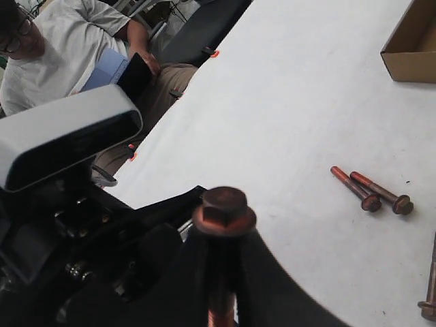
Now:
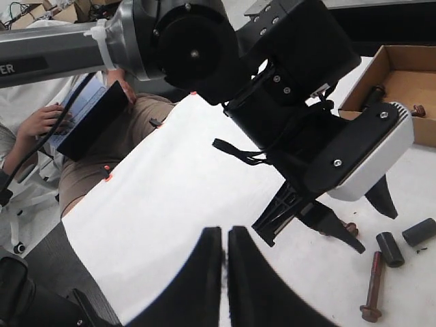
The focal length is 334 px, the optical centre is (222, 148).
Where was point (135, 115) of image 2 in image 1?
[162, 86]
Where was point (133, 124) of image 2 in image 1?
[161, 96]
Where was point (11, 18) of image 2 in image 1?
[38, 2]
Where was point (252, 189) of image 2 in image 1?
[281, 159]
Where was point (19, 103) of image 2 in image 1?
[48, 87]
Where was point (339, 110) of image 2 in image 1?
[383, 53]
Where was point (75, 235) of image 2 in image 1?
hidden
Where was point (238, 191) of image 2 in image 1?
[265, 162]
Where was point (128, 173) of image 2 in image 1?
[151, 150]
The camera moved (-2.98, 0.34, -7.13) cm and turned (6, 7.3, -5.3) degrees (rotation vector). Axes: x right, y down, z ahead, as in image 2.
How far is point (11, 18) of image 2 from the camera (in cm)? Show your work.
Same point in image 1: (38, 2)
Lens distortion: small
With the camera's turn undone = (38, 2) rotated by (-6, -7.3, 5.3) degrees = (2, 14)
Disparity in x = 2 - 11 = -9 px, too small to triangulate
Estimated depth ≈ 262.1 cm
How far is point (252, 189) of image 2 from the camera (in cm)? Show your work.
Same point in image 1: (281, 159)
Lens distortion: small
With the camera's turn undone = (281, 159) rotated by (-6, -7.3, 5.3) degrees = (235, 197)
Disparity in x = 235 - 252 = -17 px
Pixels from centre = 235 - 222 = 13 px
Depth = (focal length × move right - pixels from centre × move ahead) / disparity = (334 × (-2.98) - 13 × (-7.13)) / (-17) = (-995.32 - (-92.69)) / (-17) = -902.63 / (-17) = 53.1 cm
